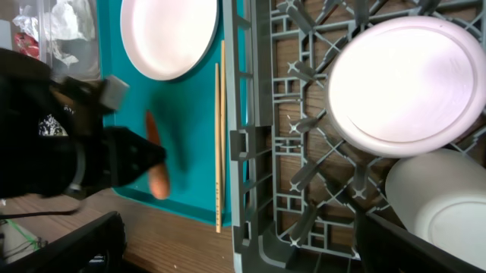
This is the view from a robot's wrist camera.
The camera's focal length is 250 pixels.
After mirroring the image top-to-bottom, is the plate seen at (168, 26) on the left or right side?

left

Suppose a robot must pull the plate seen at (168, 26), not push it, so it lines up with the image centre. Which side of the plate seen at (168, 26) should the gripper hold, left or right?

right

